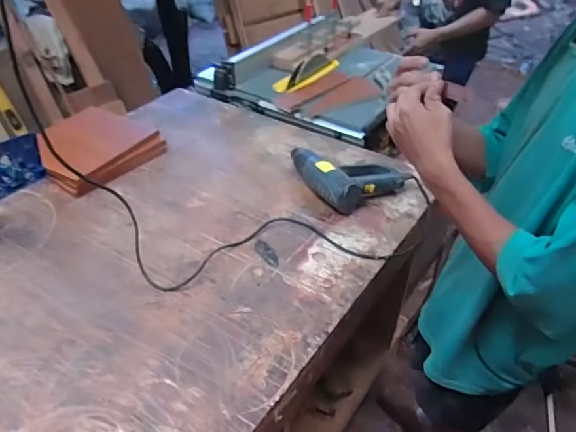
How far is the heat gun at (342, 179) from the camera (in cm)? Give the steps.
Endpoints: (290, 153), (408, 179)
Physical span ≈ 30.7 cm
Apparent span = √((408 - 290)² + (179 - 153)²) = 121 px
Focal length ≈ 440 px
Depth = focal length × physical span / apparent span = 440 × 30.7 / 121 = 111.6 cm
